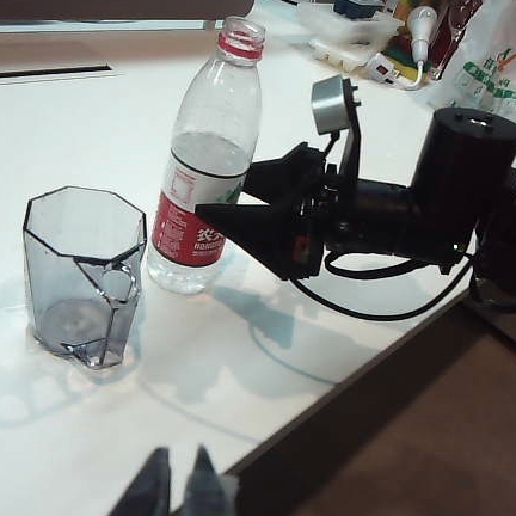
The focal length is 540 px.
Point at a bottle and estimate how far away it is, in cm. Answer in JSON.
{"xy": [215, 134], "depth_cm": 38.8}
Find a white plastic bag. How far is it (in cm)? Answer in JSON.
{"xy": [509, 71], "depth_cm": 97.8}
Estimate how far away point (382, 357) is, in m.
0.493
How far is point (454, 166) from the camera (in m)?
0.357
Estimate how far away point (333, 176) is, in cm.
38.8
